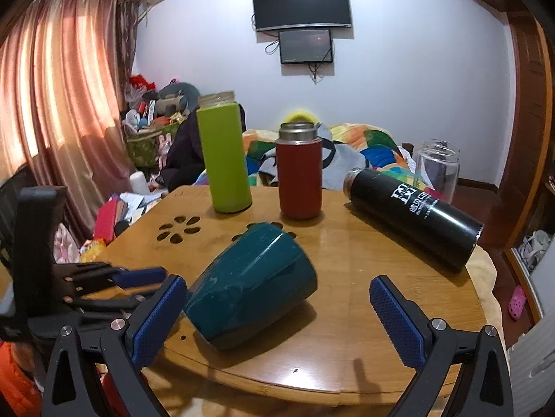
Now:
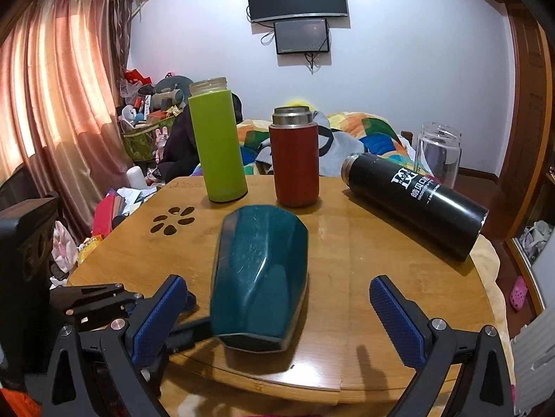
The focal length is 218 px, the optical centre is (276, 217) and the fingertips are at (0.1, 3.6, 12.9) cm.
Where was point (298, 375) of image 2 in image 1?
[299, 378]
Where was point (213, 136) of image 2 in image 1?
[220, 149]
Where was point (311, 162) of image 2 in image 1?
[315, 177]
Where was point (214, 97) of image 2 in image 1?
[221, 110]
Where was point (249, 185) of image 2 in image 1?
[254, 197]
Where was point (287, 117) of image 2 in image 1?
[293, 133]
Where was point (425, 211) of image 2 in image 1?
[423, 225]
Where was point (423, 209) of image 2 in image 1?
[421, 223]
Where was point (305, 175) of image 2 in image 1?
[309, 191]
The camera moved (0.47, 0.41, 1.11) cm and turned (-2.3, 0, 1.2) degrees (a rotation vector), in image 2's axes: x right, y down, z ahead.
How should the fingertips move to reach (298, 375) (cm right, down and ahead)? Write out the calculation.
In image 1: (299, 378)
Lens distortion: too large to triangulate
Estimated depth ≈ 11.8 cm
Right of the camera ≈ 1.5 cm
Down from the camera ≈ 10.6 cm
Offset = (right, down, depth) − fingertips = (1.5, 10.6, 11.8) − (0.1, 3.6, 12.9) = (1.4, 7.0, -1.1) cm
Would the fingertips close on that exact spot? no
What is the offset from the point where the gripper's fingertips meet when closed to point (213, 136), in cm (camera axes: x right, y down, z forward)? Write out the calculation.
In image 1: (220, 149)
Lens distortion: small
Corrected for the turn = (220, 149) rotated by (2.3, 0, -1.2) degrees = (218, 140)
Parallax in x = 218 − 213 = 5 px, too small to triangulate
Estimated depth ≈ 27.3 cm
Right of the camera ≈ -8.6 cm
Down from the camera ≈ -10.9 cm
Offset = (right, down, depth) − fingertips = (-8.6, -10.9, 27.3) − (0.1, 3.6, 12.9) = (-8.7, -14.5, 14.4) cm
Would the fingertips close on that exact spot? no
